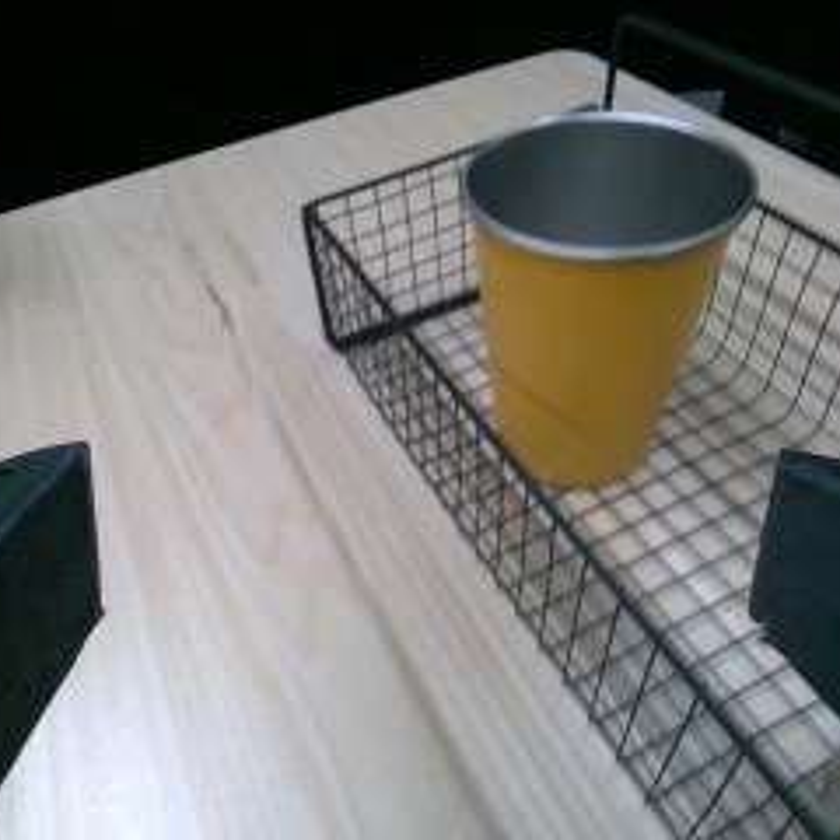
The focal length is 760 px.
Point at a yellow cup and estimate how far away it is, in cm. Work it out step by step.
Position in the image: (607, 323)
Opposite edges: (474, 242), (689, 335)
Size in the image = sqrt((689 - 474)**2 + (335 - 242)**2) = 234 px
Physical size ~ 7.2 cm
Depth = focal length * physical size / size in the image = 760 * 7.2 / 234 = 23.4 cm
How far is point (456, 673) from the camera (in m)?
0.244
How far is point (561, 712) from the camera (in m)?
0.231
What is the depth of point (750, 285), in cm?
35.9
